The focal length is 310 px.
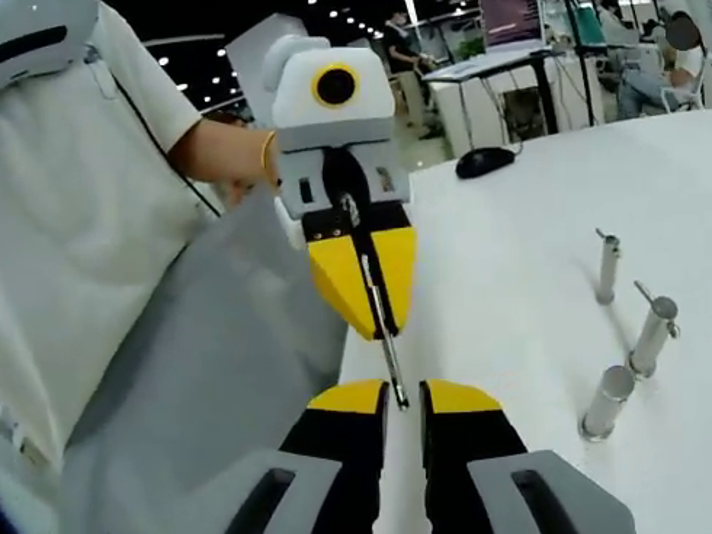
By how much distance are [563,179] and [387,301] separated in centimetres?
40.1

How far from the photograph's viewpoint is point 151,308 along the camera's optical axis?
0.216m

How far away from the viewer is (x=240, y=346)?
25.5 centimetres

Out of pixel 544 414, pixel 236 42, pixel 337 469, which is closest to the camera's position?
pixel 337 469

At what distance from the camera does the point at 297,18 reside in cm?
366.8

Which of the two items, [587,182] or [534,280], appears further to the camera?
[587,182]

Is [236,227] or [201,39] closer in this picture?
[236,227]

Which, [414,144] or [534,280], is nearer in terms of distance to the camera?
[534,280]

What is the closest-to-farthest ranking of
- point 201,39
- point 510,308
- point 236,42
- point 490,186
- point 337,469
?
point 337,469, point 510,308, point 490,186, point 201,39, point 236,42

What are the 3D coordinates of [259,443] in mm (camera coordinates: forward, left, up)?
(220, 85, -148)

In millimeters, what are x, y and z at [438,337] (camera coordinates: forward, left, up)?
(260, -71, -63)

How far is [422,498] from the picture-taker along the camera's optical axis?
0.509 feet

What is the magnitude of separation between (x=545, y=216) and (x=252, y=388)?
14.46 inches

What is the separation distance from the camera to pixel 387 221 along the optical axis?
0.147 meters

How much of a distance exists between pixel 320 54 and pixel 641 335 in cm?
26.4

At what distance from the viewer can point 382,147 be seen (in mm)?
188

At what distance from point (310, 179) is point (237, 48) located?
5.051m

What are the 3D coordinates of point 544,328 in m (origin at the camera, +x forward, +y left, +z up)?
(0.214, -0.151, -0.053)

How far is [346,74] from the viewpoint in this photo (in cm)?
14.9

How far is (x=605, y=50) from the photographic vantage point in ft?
3.130

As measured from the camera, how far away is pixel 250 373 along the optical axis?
9.76 inches

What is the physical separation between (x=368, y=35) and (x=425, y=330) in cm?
603.5

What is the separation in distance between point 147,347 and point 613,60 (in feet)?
11.107
